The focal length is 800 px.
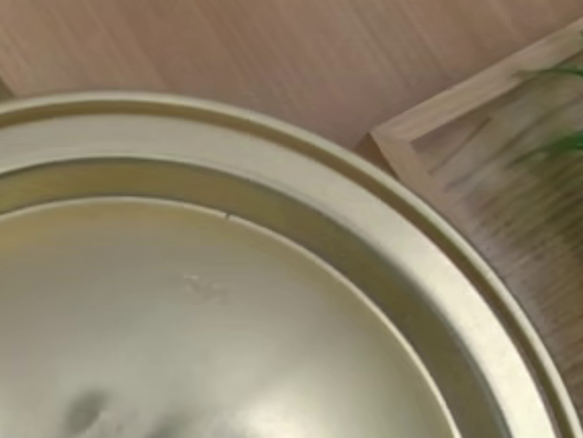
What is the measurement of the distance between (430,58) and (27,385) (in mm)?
168

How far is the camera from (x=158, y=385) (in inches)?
5.51

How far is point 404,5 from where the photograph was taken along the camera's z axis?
0.853ft

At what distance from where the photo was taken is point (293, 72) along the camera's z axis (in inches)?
9.68

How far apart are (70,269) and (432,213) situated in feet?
0.23

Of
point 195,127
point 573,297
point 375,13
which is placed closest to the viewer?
point 195,127

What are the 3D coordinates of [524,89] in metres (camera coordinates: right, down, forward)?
(0.065, -0.036, 0.241)

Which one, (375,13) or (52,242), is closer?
(52,242)

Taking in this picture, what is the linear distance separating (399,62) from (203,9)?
2.43 inches

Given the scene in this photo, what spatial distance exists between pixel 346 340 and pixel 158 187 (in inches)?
1.81

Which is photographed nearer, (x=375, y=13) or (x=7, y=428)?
(x=7, y=428)

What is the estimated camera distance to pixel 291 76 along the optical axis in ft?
0.81

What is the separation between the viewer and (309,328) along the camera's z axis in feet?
0.49

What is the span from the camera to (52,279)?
0.14m

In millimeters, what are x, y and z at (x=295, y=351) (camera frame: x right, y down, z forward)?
(1, 25, 148)

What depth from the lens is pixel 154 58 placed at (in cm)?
23.8

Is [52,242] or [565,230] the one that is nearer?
[52,242]

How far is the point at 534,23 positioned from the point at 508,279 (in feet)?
0.29

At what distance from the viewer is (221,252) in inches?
5.97

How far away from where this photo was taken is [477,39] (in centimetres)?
26.1

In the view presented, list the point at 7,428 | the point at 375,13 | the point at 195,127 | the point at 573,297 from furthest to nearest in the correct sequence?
the point at 375,13 → the point at 573,297 → the point at 195,127 → the point at 7,428

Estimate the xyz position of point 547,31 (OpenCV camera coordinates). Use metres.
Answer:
(0.079, -0.058, 0.267)
